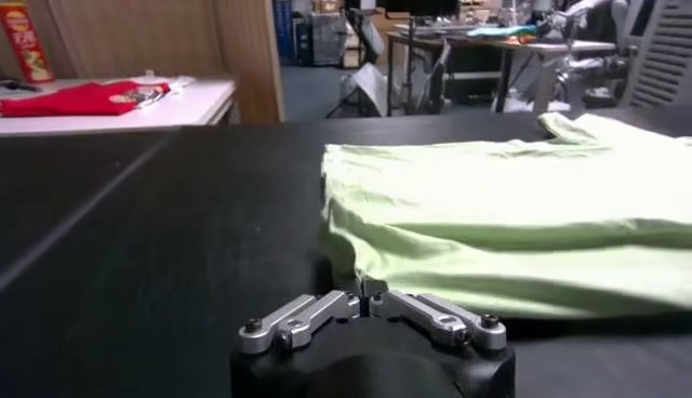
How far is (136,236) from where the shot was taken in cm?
33.6

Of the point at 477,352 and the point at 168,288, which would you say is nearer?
the point at 477,352

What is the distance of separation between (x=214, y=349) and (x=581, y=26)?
307.5 centimetres

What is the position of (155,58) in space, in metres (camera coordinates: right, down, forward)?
(-0.689, -0.508, 1.267)

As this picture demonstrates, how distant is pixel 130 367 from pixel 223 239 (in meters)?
0.132

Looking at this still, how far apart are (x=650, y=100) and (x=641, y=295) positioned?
4.856ft

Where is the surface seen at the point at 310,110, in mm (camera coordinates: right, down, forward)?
(-374, -934, 3709)

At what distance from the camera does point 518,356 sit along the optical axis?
0.702ft

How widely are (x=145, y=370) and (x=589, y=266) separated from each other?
0.302 meters

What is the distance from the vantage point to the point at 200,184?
427 mm

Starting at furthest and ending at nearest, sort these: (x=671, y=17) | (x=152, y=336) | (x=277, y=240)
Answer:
(x=671, y=17) → (x=277, y=240) → (x=152, y=336)

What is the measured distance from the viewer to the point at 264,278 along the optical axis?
28.1cm

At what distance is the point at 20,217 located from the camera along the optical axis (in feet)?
1.209

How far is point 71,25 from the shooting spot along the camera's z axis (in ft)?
3.739

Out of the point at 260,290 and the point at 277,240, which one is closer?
the point at 260,290

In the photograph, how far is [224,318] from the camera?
246 mm

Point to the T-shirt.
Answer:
(487, 204)

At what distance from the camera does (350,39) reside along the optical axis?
5.626 m
